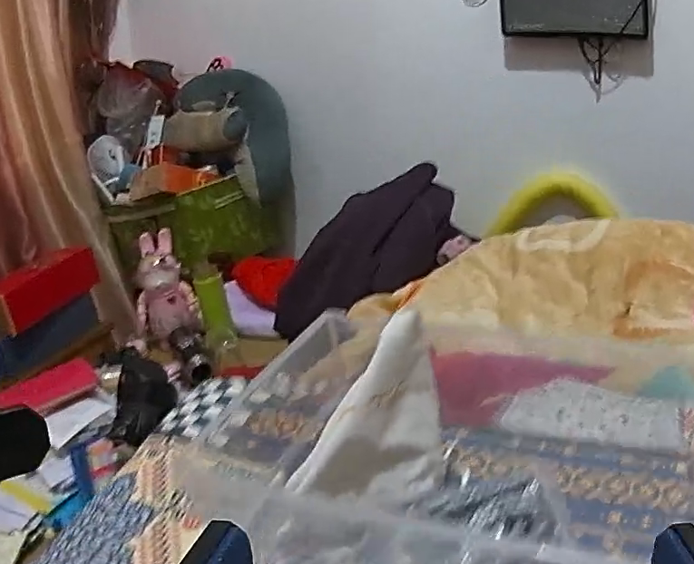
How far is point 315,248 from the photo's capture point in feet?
3.478

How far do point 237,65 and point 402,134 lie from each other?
0.689m

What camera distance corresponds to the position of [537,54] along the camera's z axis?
4.715 ft

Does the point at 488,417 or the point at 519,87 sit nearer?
the point at 488,417

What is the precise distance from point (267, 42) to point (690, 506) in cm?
191.4

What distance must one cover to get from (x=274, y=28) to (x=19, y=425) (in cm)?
191.2

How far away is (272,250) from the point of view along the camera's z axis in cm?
211.5

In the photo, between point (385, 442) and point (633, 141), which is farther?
point (633, 141)

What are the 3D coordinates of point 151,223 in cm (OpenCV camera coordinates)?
(-62.7, -20.3, 171.9)

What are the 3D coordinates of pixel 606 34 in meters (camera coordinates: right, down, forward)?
(0.631, -0.679, 1.258)

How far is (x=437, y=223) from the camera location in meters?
1.044

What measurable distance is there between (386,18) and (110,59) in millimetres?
1185

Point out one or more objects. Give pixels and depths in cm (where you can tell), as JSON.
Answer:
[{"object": "white cloth", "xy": [375, 420], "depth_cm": 28.3}, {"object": "clear bag", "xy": [497, 506]}]

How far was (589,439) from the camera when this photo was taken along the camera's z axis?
1.046 ft

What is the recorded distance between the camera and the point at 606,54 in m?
1.338

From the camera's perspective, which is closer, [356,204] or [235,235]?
[356,204]

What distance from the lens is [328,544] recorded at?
0.234 m

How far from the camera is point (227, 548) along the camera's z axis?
0.098 meters
